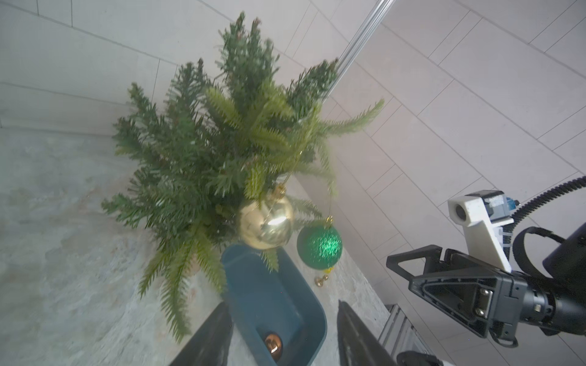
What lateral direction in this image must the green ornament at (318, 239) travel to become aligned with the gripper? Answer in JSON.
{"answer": "left"}
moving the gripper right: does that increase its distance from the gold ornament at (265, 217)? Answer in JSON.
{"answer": true}
